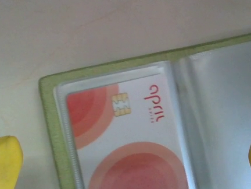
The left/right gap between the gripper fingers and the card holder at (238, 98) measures 6.7 cm right.
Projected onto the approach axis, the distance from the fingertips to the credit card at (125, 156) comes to 2.7 cm.
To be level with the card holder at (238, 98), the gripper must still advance 5.2 cm.
